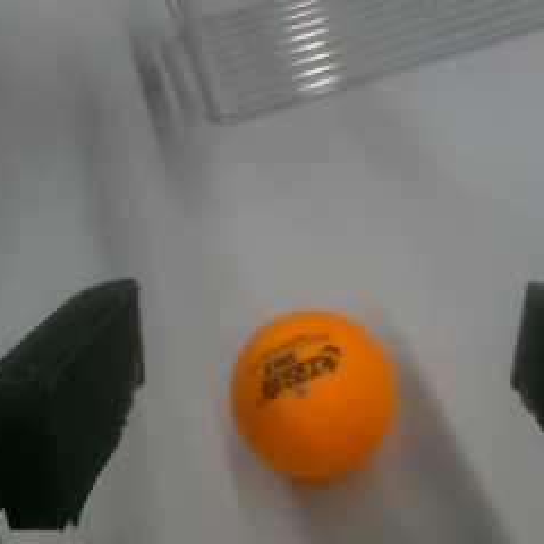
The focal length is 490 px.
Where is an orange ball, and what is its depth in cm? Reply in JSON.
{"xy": [311, 386], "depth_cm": 10.2}
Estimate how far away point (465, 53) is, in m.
0.23
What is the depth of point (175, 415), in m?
0.14
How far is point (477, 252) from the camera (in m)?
0.17
